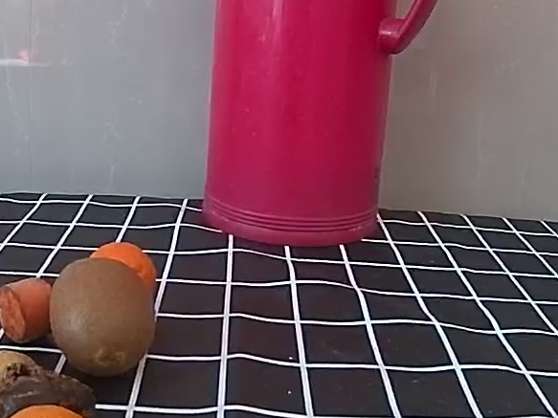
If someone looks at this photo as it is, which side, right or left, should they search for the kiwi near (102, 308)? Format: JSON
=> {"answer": "left"}
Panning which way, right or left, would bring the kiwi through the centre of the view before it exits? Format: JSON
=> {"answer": "left"}
